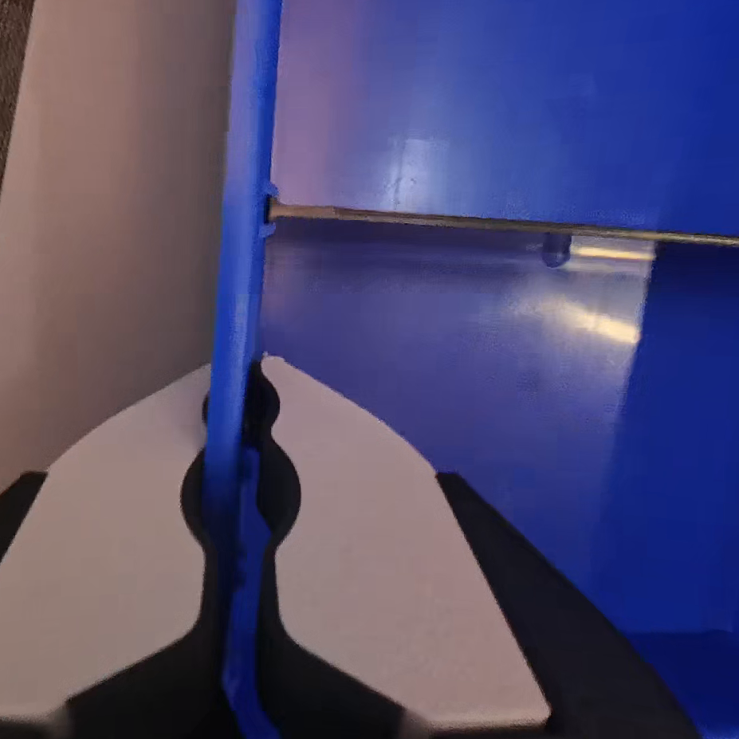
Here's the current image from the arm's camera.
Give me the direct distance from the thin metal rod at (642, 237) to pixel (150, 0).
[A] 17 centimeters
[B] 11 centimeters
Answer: A
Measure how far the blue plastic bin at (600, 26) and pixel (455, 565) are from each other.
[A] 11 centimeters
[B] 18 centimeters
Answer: B
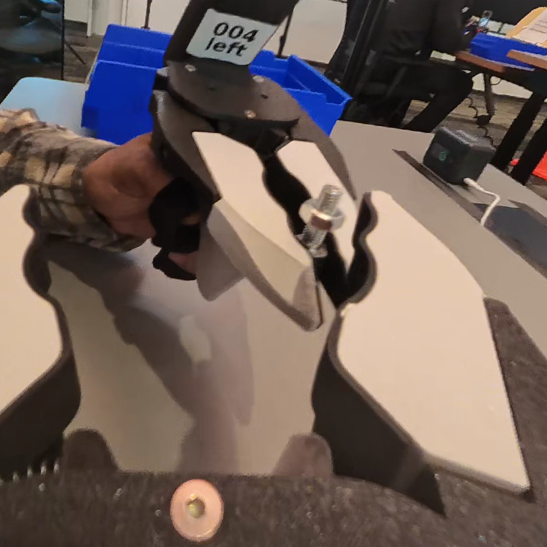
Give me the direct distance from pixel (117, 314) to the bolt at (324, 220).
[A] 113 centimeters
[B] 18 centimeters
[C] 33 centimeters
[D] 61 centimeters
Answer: B
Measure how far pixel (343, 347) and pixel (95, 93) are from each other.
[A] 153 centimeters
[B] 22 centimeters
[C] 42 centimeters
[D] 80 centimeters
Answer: C
